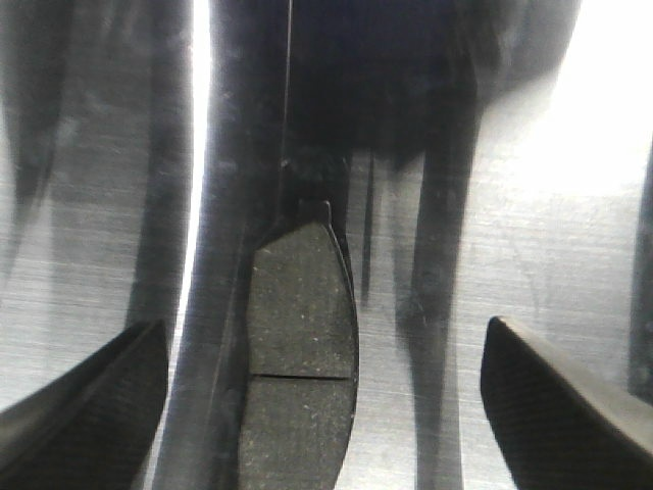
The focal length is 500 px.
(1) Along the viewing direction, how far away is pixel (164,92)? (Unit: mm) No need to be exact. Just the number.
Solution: 175
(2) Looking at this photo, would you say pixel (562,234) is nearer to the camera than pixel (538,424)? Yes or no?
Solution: no
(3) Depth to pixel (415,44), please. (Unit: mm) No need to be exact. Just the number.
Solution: 173
